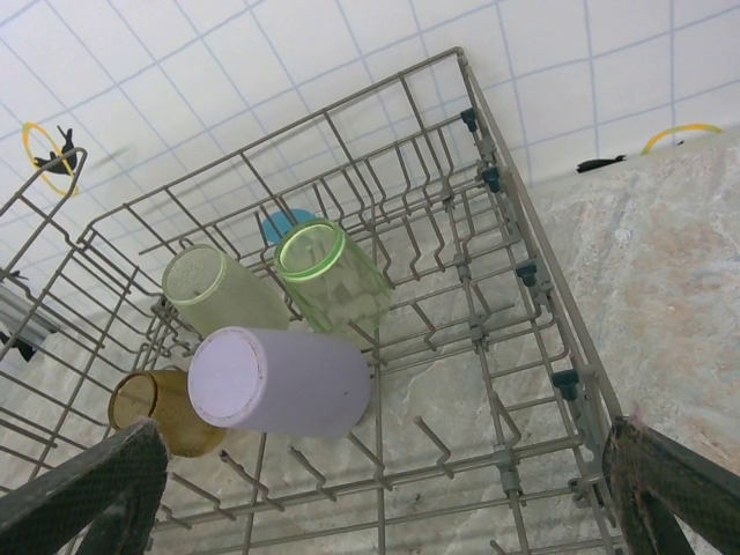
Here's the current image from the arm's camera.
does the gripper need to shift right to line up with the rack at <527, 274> Yes.
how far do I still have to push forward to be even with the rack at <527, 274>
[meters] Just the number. 0.185
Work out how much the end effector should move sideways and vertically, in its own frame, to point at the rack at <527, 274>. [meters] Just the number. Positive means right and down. (0.091, 0.048)
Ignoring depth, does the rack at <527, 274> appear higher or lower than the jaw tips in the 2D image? Higher.
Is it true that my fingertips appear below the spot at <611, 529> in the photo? No.
